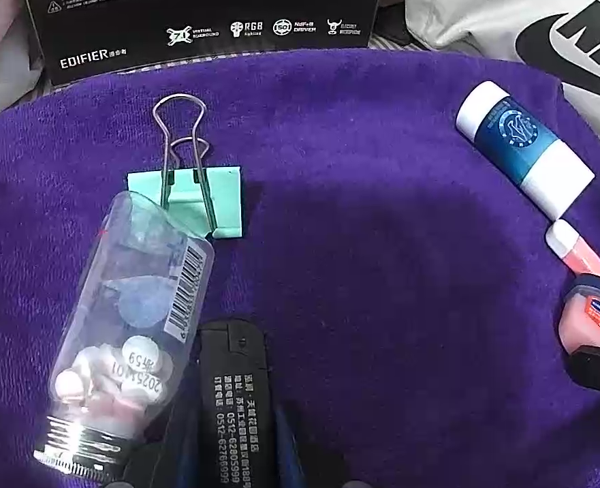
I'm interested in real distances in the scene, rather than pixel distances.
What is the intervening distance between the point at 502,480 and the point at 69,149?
0.213 meters

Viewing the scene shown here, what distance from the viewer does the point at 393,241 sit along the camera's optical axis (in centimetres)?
16.9

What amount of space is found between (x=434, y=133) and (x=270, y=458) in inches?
7.14

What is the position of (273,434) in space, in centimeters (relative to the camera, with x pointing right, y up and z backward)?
(-0.7, -5.4, -11.0)

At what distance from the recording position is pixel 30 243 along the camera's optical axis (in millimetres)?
135

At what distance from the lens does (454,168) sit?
202 millimetres

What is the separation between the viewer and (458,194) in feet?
0.628

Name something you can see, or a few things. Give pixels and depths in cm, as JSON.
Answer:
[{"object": "purple towel", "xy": [379, 256], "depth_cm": 16.4}, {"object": "green binder clip", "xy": [202, 198], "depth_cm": 14.9}]

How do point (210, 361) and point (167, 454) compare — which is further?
point (210, 361)

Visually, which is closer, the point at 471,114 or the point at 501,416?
the point at 501,416

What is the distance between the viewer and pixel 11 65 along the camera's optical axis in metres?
0.181

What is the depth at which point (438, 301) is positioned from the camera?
0.156m

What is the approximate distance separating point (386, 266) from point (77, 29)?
0.204 meters

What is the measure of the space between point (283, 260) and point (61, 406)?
0.306ft

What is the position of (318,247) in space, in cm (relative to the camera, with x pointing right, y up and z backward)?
(0.7, -0.1, -16.1)

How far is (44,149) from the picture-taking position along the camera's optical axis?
0.149m

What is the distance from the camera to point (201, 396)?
113mm

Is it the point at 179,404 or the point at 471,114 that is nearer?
the point at 179,404
